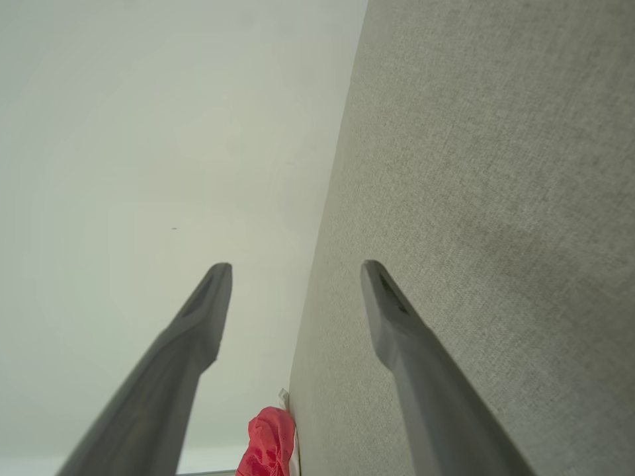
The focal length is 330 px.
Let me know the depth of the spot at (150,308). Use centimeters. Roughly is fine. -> Around 75cm
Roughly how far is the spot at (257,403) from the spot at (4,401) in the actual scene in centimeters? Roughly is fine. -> Around 71cm
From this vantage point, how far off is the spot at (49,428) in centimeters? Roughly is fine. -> Around 82cm
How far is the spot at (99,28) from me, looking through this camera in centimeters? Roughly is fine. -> Around 47cm
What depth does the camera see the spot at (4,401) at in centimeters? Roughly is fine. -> Around 81cm
